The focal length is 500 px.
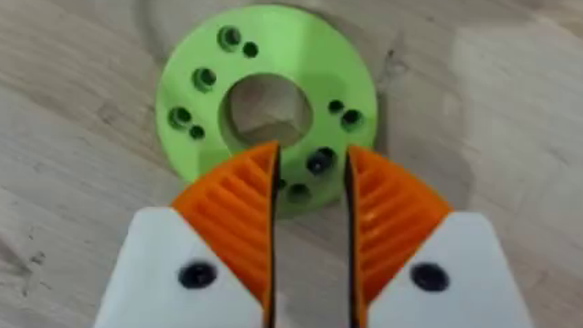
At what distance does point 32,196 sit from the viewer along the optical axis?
23.7 centimetres

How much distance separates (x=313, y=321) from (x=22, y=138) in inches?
6.36

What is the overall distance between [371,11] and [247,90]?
62 mm

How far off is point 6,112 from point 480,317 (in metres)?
0.212

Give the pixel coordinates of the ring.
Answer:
[265, 99]

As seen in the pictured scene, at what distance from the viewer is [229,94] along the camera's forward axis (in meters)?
0.212

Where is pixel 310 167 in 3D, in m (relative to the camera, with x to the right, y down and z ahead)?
(0.008, 0.001, 0.216)

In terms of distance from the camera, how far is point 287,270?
0.803 feet

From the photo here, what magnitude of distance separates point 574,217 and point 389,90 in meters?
0.106

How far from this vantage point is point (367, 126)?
20.1cm

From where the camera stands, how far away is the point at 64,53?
0.216 meters

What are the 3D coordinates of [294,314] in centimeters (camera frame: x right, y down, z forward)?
(0.1, 7.4, 25.2)

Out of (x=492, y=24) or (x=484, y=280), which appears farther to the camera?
(x=492, y=24)

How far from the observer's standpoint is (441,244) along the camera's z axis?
0.415 feet

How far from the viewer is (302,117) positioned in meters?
0.220

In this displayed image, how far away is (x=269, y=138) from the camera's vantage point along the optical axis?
222 millimetres

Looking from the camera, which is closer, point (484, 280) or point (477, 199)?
point (484, 280)

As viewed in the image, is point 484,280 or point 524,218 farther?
point 524,218
